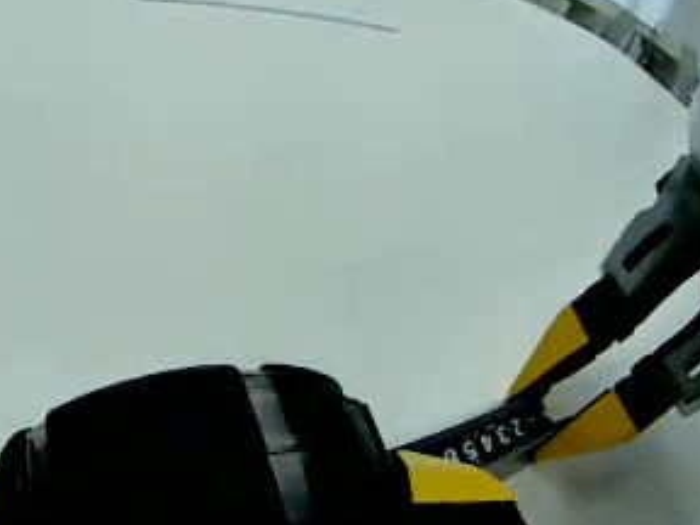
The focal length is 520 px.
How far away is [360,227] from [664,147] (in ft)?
2.19

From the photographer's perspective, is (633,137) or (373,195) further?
(633,137)

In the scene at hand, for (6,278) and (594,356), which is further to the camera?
(594,356)

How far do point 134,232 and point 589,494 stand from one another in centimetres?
24.1

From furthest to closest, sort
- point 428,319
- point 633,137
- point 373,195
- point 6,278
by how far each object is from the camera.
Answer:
point 633,137
point 373,195
point 428,319
point 6,278

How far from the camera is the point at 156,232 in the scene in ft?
0.70

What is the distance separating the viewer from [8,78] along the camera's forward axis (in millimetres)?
248

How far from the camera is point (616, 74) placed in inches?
37.37

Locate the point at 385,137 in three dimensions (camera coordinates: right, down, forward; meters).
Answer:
(0.026, -0.085, 0.347)

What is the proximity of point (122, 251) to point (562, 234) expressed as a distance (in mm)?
290

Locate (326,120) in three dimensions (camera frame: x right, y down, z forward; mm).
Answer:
(-14, -94, 335)

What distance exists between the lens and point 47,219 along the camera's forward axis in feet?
0.64

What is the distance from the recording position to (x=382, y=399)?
0.20 m

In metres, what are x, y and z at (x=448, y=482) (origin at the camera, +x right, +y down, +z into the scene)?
(0.022, 0.045, 0.100)

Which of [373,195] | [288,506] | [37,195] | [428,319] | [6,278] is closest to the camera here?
[288,506]

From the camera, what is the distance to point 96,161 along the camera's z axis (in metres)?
0.23

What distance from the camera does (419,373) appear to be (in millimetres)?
218

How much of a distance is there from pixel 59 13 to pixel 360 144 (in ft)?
0.85

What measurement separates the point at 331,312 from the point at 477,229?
0.13 m

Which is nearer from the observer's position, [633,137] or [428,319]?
[428,319]

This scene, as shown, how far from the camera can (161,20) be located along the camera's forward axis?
36.6 cm

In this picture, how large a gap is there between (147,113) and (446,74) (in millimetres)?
327

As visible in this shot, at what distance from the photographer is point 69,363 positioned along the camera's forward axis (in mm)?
158
